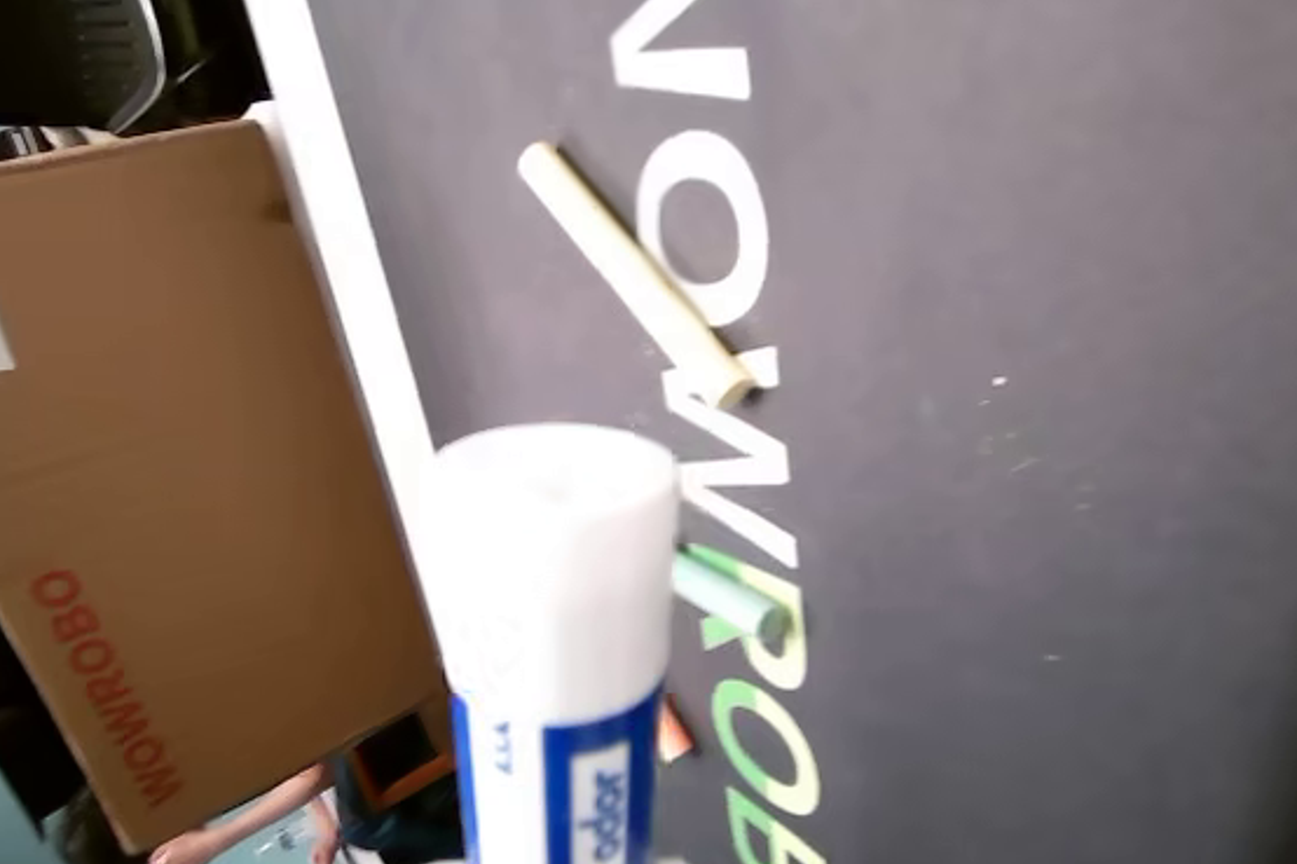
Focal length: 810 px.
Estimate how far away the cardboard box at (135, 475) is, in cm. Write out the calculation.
True span ≈ 39.9 cm
Endpoints: (35, 155), (238, 800)
Span in the image = √((238 - 35)² + (800 - 155)²) = 676 px
Distance from the camera = focal length × true span / span in the image = 810 × 39.9 / 676 = 47.8 cm
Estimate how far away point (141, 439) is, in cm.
46.0
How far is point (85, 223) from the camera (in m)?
0.42
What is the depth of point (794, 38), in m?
0.13
